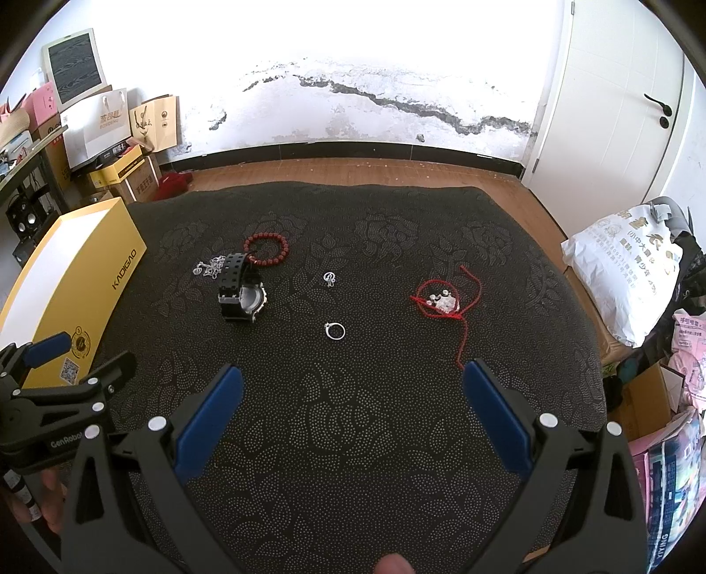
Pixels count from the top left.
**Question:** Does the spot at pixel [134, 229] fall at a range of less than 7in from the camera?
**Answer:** no

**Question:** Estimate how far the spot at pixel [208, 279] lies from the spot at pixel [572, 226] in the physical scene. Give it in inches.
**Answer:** about 63.2in

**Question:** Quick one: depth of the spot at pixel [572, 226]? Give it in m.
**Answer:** about 1.087m

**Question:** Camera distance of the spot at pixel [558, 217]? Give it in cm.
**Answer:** about 119.3cm

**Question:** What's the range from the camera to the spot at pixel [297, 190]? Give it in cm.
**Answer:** about 44.6cm

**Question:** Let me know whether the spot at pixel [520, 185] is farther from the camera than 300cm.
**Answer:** no

